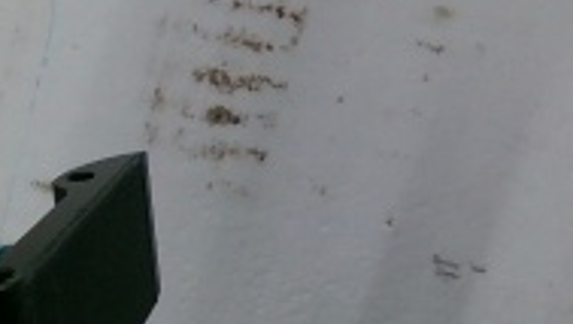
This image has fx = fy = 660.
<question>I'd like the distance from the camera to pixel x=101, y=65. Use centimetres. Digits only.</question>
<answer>20.9</answer>
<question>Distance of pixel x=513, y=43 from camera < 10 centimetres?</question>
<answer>no</answer>
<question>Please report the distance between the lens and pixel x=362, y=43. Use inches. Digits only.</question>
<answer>7.7</answer>
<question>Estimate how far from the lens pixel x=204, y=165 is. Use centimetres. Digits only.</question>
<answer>20.2</answer>
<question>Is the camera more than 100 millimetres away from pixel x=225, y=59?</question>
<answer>yes</answer>
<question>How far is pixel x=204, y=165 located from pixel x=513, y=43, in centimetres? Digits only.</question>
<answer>9.9</answer>
